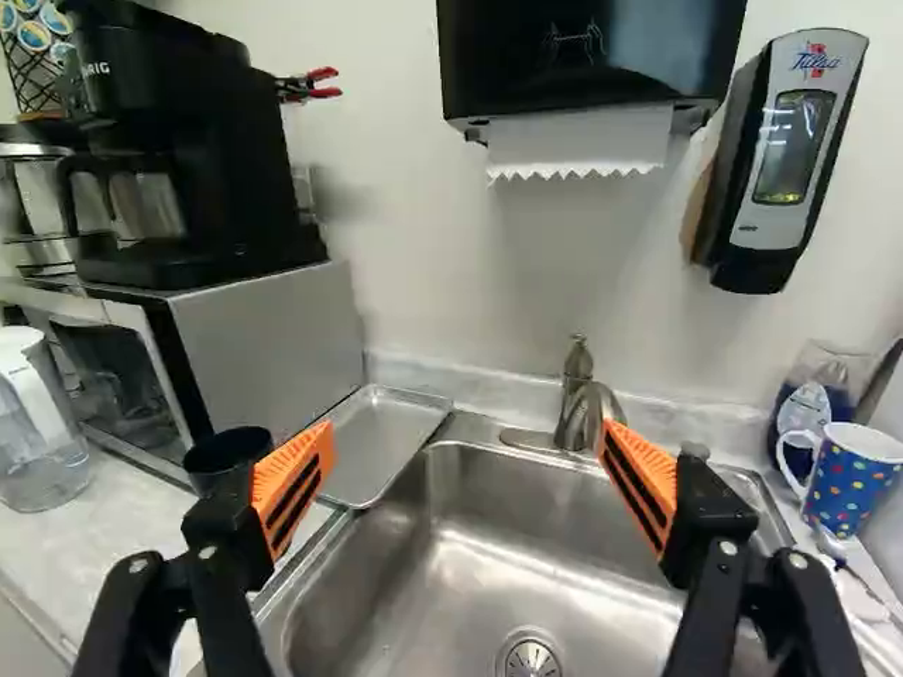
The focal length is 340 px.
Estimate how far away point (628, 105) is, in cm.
34.4
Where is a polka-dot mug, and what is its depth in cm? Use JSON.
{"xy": [847, 471], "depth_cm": 42.5}
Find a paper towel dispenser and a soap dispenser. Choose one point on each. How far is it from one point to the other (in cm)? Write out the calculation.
Paper towel dispenser: at (591, 50), depth ≈ 32.8 cm
Soap dispenser: at (789, 155), depth ≈ 39.5 cm
Difference across the image ≈ 27.2 cm
Depth difference = 39.5 - 32.8 = 6.7 cm
Total distance = √(difference across the image² + depth difference²) = √(27.2² + 6.7²) = 28.0 cm
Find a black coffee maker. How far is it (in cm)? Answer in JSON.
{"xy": [185, 155], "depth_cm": 48.0}
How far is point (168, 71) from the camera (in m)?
0.398
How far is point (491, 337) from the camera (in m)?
0.732
